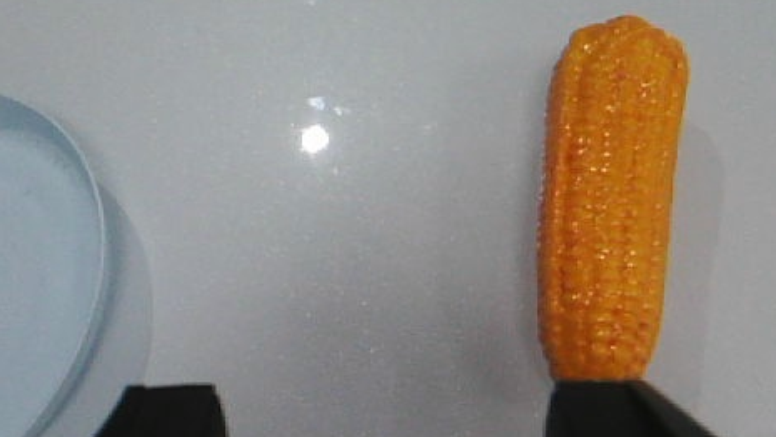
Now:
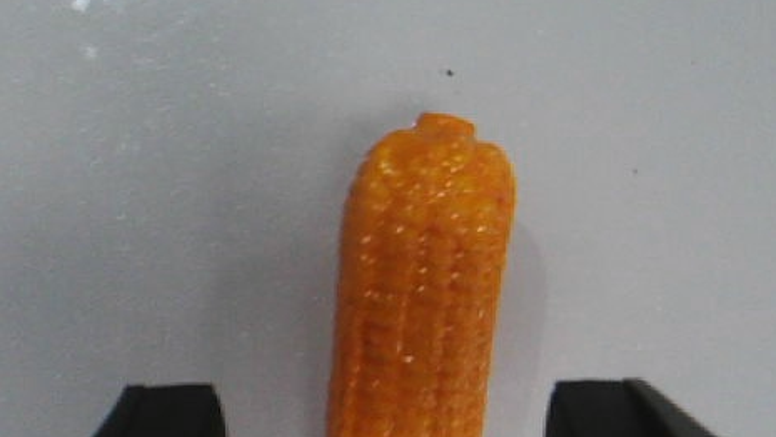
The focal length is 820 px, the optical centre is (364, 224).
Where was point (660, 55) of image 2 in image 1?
out of view
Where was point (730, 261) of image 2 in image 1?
out of view
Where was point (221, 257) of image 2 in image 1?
[451, 149]
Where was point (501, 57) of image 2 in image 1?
[673, 3]
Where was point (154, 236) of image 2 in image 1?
[402, 136]
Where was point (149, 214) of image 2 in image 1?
[398, 122]
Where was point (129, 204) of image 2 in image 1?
[384, 116]
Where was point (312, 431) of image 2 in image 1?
[525, 271]
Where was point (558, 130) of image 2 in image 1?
[724, 50]
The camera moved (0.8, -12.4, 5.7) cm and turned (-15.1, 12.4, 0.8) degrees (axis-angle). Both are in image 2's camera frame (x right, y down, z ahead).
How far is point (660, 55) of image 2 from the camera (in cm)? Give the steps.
In image 1: out of view, so can't triangulate
Depth by eye ≈ 26.0 cm
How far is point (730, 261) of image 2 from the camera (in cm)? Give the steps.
In image 1: out of view, so can't triangulate
Depth by eye ≈ 25.1 cm
